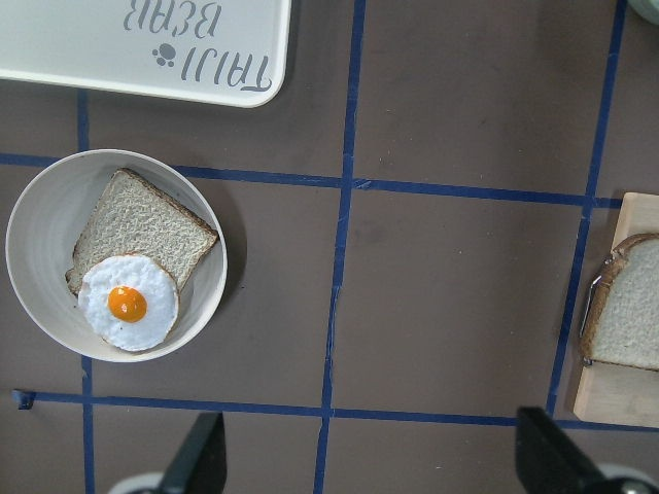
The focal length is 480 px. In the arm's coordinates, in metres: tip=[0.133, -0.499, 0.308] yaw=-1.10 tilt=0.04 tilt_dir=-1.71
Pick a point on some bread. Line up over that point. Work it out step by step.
Bread: pixel (621, 329)
Where the gripper would land: (334, 263)
Offset right in the image ≈ 0.276 m
Offset up in the image ≈ -0.069 m
Image right, in the arm's axes = (cos(yaw), sin(yaw)) = (cos(-1.10), sin(-1.10)) = (0.454, -0.891)
Image up, in the arm's axes = (-sin(yaw), cos(yaw)) = (0.891, 0.454)
Move = offset right · image right + offset up · image up = 0.276 · (0.454, -0.891) + (-0.069) · (0.891, 0.454) = (0.064, -0.277) m
New position = tip + move = (0.133, -0.499) + (0.064, -0.277) = (0.197, -0.776) m
Length of the move = √(0.064² + (-0.277)²) = 0.284 m
Lined up already (within 0.02 m)? 0.284 ≥ 0.02, so no
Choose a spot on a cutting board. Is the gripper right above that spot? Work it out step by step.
Cutting board: pixel (614, 393)
Where the gripper would land: (334, 263)
Offset right in the image ≈ 0.284 m
Offset up in the image ≈ -0.142 m
Image right, in the arm's axes = (cos(yaw), sin(yaw)) = (cos(-1.10), sin(-1.10)) = (0.454, -0.891)
Image up, in the arm's axes = (-sin(yaw), cos(yaw)) = (0.891, 0.454)
Move = offset right · image right + offset up · image up = 0.284 · (0.454, -0.891) + (-0.142) · (0.891, 0.454) = (0.002, -0.318) m
New position = tip + move = (0.133, -0.499) + (0.002, -0.318) = (0.135, -0.817) m
Length of the move = √(0.002² + (-0.318)²) = 0.318 m
Lined up (within 0.02 m)? 0.318 ≥ 0.02, so no
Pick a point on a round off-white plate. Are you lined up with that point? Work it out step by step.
Round off-white plate: pixel (54, 208)
Where the gripper would land: (334, 263)
Offset right in the image ≈ -0.257 m
Offset up in the image ≈ 0.062 m
Image right, in the arm's axes = (cos(yaw), sin(yaw)) = (cos(-1.10), sin(-1.10)) = (0.454, -0.891)
Image up, in the arm's axes = (-sin(yaw), cos(yaw)) = (0.891, 0.454)
Move = offset right · image right + offset up · image up = -0.257 · (0.454, -0.891) + 0.062 · (0.891, 0.454) = (-0.061, 0.257) m
New position = tip + move = (0.133, -0.499) + (-0.061, 0.257) = (0.072, -0.242) m
Length of the move = √((-0.061)² + 0.257²) = 0.264 m
Lined up (within 0.02 m)? 0.264 ≥ 0.02, so no
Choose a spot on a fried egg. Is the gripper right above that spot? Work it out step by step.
Fried egg: pixel (129, 295)
Where the gripper would land: (334, 263)
Offset right in the image ≈ -0.188 m
Offset up in the image ≈ -0.019 m
Image right, in the arm's axes = (cos(yaw), sin(yaw)) = (cos(-1.10), sin(-1.10)) = (0.454, -0.891)
Image up, in the arm's axes = (-sin(yaw), cos(yaw)) = (0.891, 0.454)
Move = offset right · image right + offset up · image up = -0.188 · (0.454, -0.891) + (-0.019) · (0.891, 0.454) = (-0.102, 0.159) m
New position = tip + move = (0.133, -0.499) + (-0.102, 0.159) = (0.031, -0.340) m
Length of the move = √((-0.102)² + 0.159²) = 0.189 m
Lined up (within 0.02 m)? 0.189 ≥ 0.02, so no
